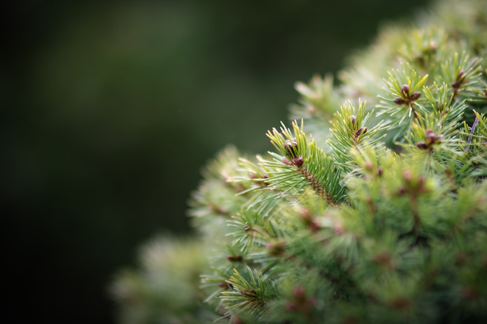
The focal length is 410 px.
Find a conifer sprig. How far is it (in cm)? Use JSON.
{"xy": [303, 165], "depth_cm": 14.5}
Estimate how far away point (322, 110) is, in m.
0.193
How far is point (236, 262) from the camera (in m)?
0.161
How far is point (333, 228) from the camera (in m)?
0.123
